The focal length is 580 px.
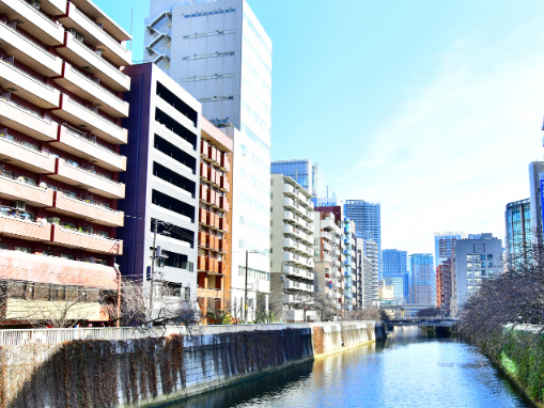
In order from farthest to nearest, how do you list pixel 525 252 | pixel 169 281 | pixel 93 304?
pixel 169 281 > pixel 93 304 > pixel 525 252

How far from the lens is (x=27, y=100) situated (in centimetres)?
4577

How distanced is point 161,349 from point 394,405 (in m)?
14.8

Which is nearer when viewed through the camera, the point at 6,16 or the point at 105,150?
the point at 6,16

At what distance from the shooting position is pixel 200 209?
231 ft

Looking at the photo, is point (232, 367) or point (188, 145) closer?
point (232, 367)

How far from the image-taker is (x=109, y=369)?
30250 mm

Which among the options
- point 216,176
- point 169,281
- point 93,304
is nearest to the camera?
point 93,304

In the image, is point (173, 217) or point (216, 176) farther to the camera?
point (216, 176)

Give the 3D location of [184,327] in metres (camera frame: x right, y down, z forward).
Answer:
(-6.02, 8.54, 40.33)

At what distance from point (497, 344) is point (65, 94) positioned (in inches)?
1869

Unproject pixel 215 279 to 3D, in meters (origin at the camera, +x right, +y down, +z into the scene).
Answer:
(-7.22, 9.71, 75.07)

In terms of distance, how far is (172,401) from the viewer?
36.3m

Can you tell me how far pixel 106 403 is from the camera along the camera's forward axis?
29541 millimetres

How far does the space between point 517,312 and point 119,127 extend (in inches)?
1495

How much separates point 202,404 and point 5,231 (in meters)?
17.6

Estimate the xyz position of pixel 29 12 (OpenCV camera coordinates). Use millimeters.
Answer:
(-17662, -13970, 44765)

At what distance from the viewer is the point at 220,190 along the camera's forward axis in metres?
77.0

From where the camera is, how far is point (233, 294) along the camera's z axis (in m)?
77.8

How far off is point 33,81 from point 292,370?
1394 inches

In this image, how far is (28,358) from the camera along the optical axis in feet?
81.3

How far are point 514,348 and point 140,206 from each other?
35399mm

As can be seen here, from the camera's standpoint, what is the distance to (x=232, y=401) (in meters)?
37.9
